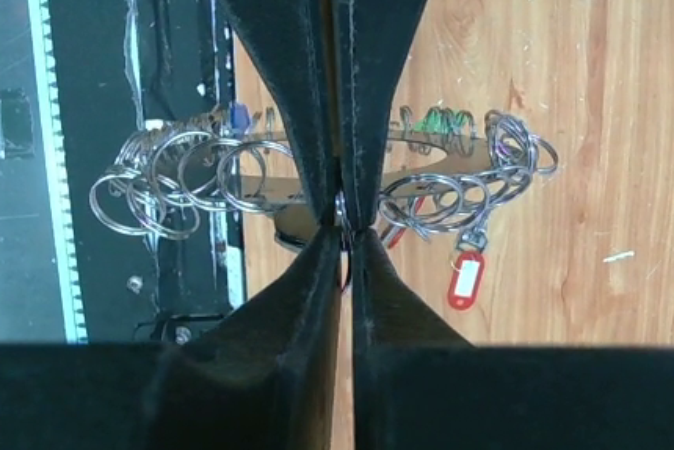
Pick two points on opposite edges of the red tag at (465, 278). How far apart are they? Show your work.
Real span ≈ 4.8 cm
Endpoints: (460, 310), (471, 251)
Apparent span = √((471 − 460)² + (310 − 251)²) = 60 px
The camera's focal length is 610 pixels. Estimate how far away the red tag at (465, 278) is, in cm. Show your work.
Depth = focal length × real span ÷ apparent span = 610 × 4.8 ÷ 60 = 48.8 cm
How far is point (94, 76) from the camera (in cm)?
41.1
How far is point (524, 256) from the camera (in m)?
0.48
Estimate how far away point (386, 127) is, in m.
0.12
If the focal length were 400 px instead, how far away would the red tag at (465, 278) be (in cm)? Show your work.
Depth = focal length × real span ÷ apparent span = 400 × 4.8 ÷ 60 = 32.0 cm
